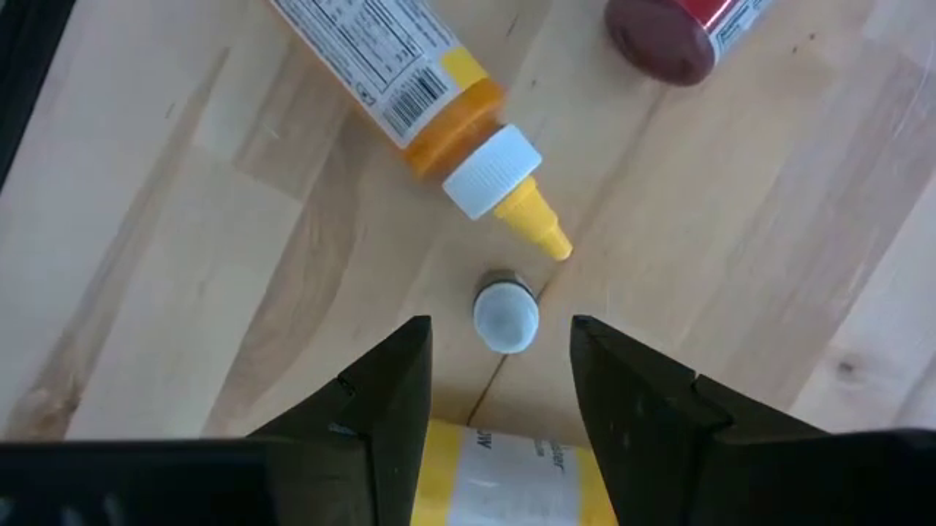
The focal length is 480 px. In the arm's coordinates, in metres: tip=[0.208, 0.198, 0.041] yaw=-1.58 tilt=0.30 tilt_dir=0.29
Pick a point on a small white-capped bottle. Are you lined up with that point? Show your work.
Small white-capped bottle: at (506, 313)
Spot straight below the gripper: (511, 333)
Gap right in the picture ~ -0.001 m
Gap up in the picture ~ 0.005 m
Picture right, in the arm's axes = (cos(yaw), sin(yaw)) = (cos(-1.58), sin(-1.58)) = (-0.009, -1.000)
Picture up, in the arm's axes = (-sin(yaw), cos(yaw)) = (1.000, -0.009)
Move = gap right * picture right + gap up * picture up = -0.001 * (-0.009, -1.000) + 0.005 * (1.000, -0.009) = (0.005, 0.001) m
Goal = tip + move = (0.208, 0.198) + (0.005, 0.001) = (0.213, 0.199) m
Length of the move = sqrt(0.005**2 + 0.001**2) = 0.005 m
Lined up (within 0.02 m)? 0.005 < 0.02, so yes
